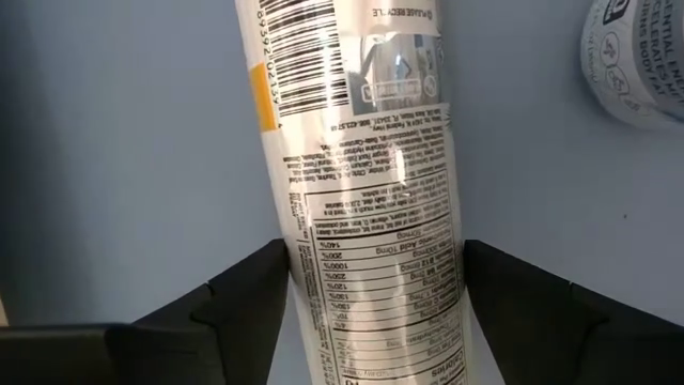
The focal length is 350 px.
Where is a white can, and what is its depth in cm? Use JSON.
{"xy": [345, 54], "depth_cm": 7.3}
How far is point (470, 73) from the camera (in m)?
0.108
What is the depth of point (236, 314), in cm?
6.7
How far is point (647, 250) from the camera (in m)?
0.114
